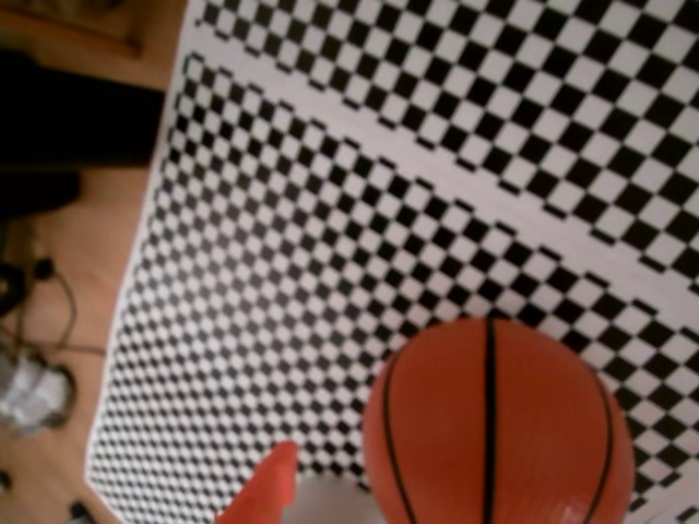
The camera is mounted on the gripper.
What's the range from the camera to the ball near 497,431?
69 millimetres.
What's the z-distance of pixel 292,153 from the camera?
127 millimetres.
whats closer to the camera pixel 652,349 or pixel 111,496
Pixel 652,349.
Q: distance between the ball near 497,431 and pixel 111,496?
264 millimetres.
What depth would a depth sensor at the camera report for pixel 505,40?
97 millimetres.
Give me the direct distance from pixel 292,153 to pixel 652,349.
120 millimetres.
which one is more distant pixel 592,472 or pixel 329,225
Pixel 329,225.
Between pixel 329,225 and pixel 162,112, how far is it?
88 millimetres.
